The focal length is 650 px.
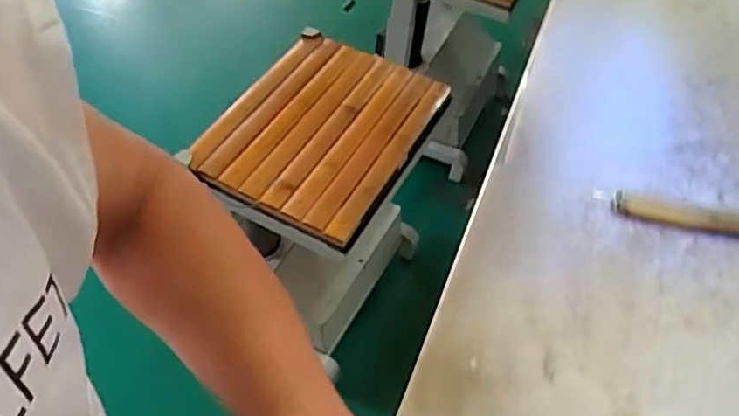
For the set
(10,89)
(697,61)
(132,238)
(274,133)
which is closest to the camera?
(10,89)

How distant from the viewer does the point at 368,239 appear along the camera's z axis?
124.0 centimetres

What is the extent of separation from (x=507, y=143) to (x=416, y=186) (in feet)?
3.35

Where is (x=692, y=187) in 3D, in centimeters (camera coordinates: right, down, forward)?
(29.7, -1.9, 60.1)

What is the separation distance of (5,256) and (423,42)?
138.5 cm

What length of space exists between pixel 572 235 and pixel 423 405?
212mm

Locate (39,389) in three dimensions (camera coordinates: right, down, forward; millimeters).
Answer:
(-144, 79, 278)

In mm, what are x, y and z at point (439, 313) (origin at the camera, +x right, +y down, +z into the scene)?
(54, 82, 501)

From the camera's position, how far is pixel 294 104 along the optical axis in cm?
102.5

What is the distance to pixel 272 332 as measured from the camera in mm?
372

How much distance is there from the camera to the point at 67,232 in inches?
12.74

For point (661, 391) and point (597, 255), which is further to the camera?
point (597, 255)

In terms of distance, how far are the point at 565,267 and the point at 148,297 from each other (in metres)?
0.33

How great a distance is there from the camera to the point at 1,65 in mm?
264

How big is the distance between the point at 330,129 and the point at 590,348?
604mm

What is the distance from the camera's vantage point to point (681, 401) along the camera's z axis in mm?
475

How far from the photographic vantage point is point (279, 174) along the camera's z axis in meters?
0.95

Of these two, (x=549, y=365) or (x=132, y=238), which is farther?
(x=549, y=365)

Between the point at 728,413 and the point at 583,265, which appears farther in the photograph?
the point at 583,265

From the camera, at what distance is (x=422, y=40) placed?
5.103 ft

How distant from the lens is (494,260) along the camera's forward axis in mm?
540

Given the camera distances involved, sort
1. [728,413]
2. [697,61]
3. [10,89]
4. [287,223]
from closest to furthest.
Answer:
[10,89] < [728,413] < [697,61] < [287,223]

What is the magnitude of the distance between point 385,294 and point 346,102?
622 millimetres
